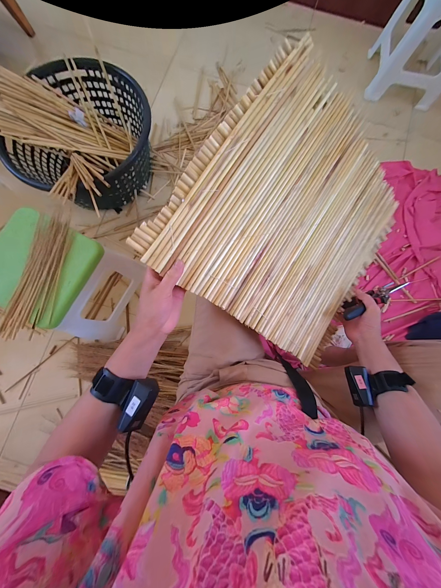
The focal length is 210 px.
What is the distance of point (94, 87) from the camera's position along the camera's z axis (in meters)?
0.775

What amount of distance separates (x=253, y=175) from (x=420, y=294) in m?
0.901

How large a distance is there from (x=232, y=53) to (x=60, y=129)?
90.9 centimetres

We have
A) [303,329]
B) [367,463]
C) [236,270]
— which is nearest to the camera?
[367,463]

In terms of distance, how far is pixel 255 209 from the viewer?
1.188 feet

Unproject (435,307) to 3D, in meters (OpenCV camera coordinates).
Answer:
(0.839, 0.052, 0.800)

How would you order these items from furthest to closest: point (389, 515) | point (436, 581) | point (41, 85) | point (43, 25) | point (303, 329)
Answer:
1. point (43, 25)
2. point (41, 85)
3. point (303, 329)
4. point (389, 515)
5. point (436, 581)

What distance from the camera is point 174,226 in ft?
1.011

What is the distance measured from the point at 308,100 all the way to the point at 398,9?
3.830 ft

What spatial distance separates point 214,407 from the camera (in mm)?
256

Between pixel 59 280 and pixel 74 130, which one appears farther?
pixel 74 130

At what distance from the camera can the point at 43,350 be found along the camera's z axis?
2.609 ft

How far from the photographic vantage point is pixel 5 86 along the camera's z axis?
26.44 inches

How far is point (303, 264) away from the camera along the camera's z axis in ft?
1.424

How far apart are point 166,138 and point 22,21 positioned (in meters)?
0.831

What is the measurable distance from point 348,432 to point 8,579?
31.8cm

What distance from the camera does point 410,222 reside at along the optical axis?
85.8cm

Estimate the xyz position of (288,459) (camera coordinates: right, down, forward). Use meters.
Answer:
(0.071, 0.173, 0.214)

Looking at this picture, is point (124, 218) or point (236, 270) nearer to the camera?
point (236, 270)

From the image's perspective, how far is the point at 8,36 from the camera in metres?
1.120

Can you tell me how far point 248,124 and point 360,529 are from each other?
0.490 meters

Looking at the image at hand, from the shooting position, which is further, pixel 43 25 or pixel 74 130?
pixel 43 25

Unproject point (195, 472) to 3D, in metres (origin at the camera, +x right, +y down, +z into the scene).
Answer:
(-0.023, 0.168, 0.192)
